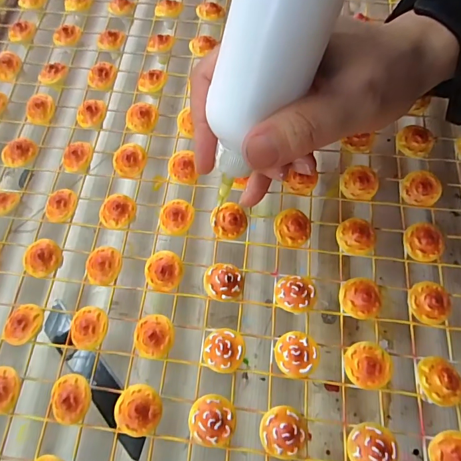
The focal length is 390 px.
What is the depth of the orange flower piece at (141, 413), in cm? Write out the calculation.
Edge pixels: (138, 384), (138, 437)
Real span ≈ 2.3 cm
Span in pixels = 437 − 384 = 53 px
Depth = focal length × real span / span in pixels = 390 × 2.3 / 53 = 16.9 cm
